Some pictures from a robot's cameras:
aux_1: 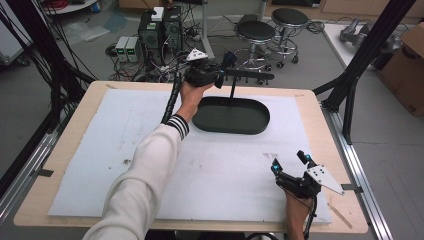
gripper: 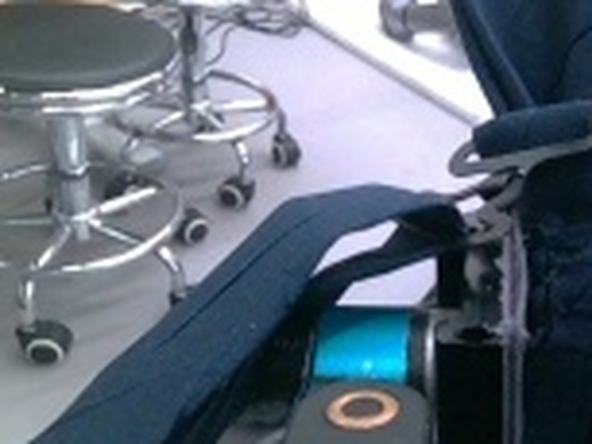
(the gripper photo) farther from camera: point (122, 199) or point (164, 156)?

point (164, 156)

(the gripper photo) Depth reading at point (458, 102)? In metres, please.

2.09 m

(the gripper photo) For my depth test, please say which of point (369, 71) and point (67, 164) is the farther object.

point (369, 71)

